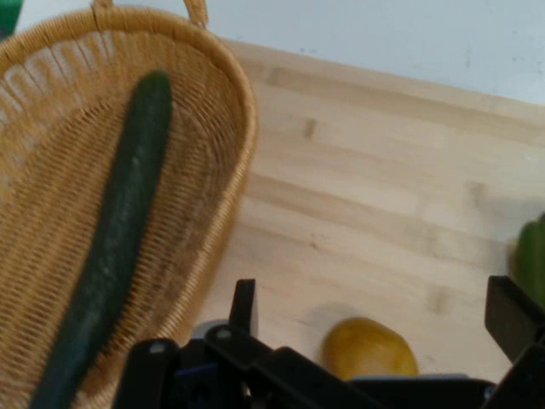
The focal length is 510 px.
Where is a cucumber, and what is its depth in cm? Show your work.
Location: (99, 296)
Opposite edges: (93, 239), (137, 254)
Size in the image = sqrt((137 - 93)^2 + (254 - 239)^2) = 46 px
Real size: about 3.2 cm
Distance from the camera = focal length * real size / size in the image = 510 * 3.2 / 46 = 35.5 cm
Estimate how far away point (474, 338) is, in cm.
37.2
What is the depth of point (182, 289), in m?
0.333
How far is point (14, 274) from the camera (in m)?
0.423
